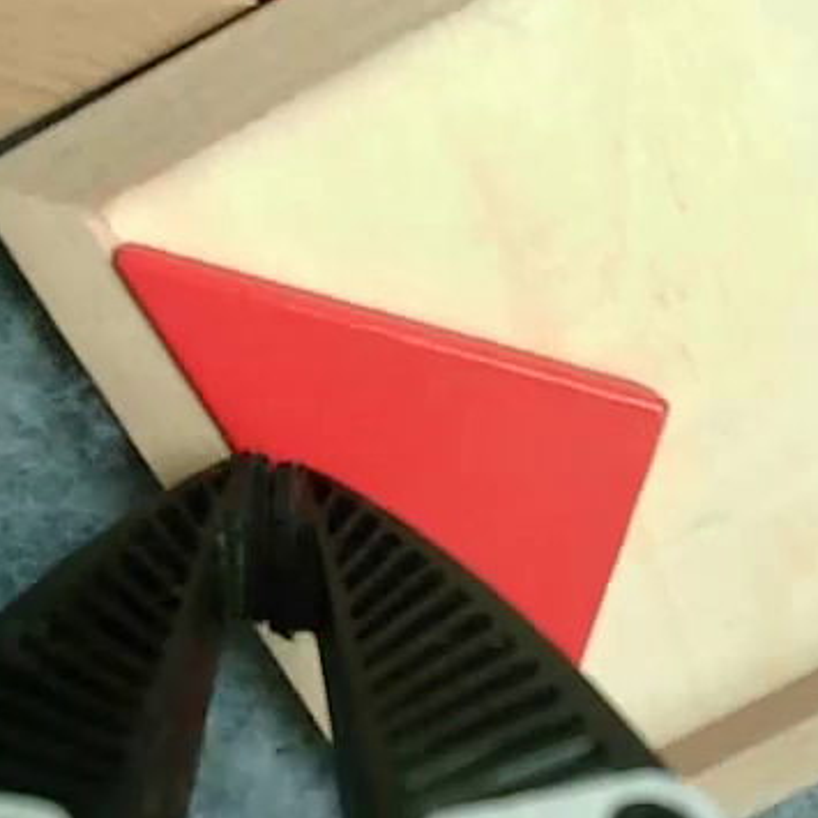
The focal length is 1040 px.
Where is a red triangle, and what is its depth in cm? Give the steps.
Location: (429, 427)
Endpoints: (185, 372), (626, 529)
Size in pixels = √((626 - 185)² + (529 - 372)²) = 468 px
Real size ≈ 6.0 cm
Depth = focal length × real size / size in pixels = 1040 × 6.0 / 468 = 13.3 cm
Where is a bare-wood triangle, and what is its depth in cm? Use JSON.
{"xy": [14, 12], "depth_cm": 11.3}
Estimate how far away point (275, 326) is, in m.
0.125
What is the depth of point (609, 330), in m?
0.131
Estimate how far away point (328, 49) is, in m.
0.115
